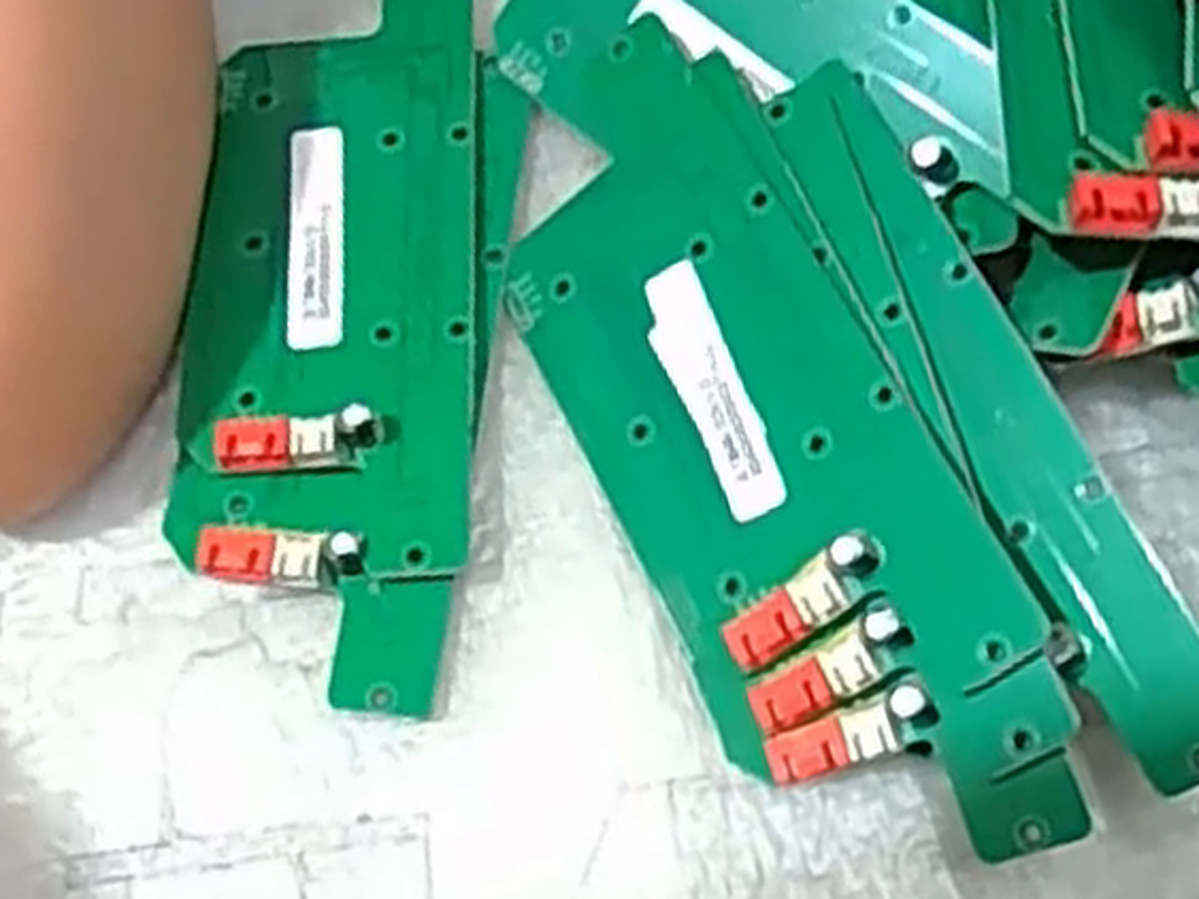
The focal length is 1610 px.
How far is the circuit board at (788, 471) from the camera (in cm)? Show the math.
Edges: (599, 56), (1003, 861)
True size ≈ 15.4 cm
Size in pixels = √((1003 − 599)² + (861 − 56)²) = 901 px
Distance = focal length × true size / size in pixels = 1610 × 15.4 / 901 = 27.5 cm
